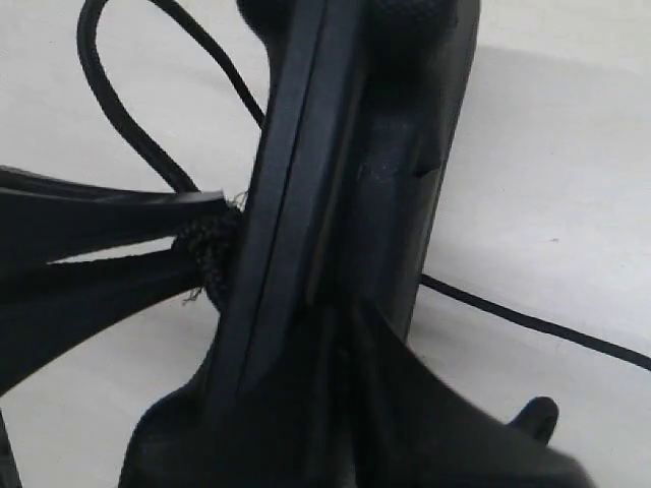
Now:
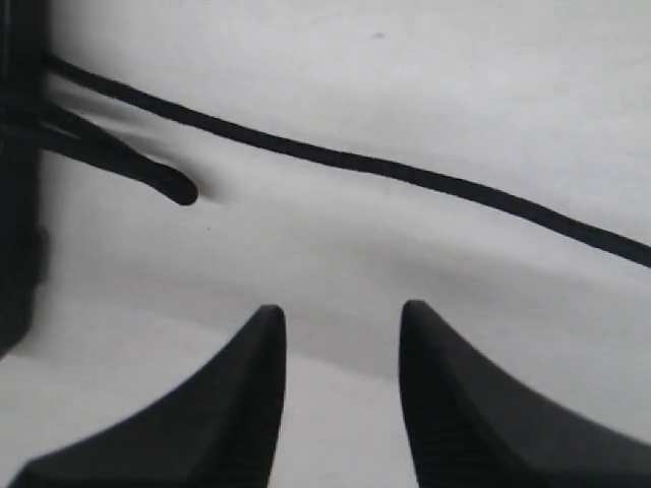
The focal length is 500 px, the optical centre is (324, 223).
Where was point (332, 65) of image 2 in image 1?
[526, 249]
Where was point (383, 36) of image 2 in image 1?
[564, 233]
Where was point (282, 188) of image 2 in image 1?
[486, 326]
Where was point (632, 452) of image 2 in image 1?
on the gripper
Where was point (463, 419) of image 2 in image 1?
on the gripper
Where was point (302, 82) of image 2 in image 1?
[505, 258]
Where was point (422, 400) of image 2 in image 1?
on the gripper
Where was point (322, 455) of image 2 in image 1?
out of view
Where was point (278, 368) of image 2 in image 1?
on the gripper
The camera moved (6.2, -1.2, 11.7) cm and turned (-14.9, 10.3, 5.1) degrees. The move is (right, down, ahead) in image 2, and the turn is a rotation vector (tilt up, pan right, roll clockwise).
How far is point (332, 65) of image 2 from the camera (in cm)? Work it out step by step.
Match in image 1: (526, 249)
Lens distortion: small
With the camera's turn undone = (526, 249) rotated by (14.9, -10.3, -5.1) degrees = (426, 106)
Disparity in x = 426 - 332 = 94 px
Pixels from centre = 426 - 324 = 102 px
Depth = (focal length * move right - pixels from centre * move ahead) / disparity = (500 * 6.2 - 102 * 11.7) / 94 = (3100 - 1193.4) / 94 = 1906.6 / 94 = 20.3 cm
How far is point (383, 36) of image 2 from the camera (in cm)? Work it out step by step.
Match in image 1: (564, 233)
Lens distortion: small
With the camera's turn undone = (564, 233) rotated by (14.9, -10.3, -5.1) degrees = (461, 87)
Disparity in x = 461 - 383 = 78 px
Pixels from centre = 461 - 324 = 137 px
Depth = (focal length * move right - pixels from centre * move ahead) / disparity = (500 * 6.2 - 137 * 11.7) / 78 = (3100 - 1602.9) / 78 = 1497.1 / 78 = 19.2 cm
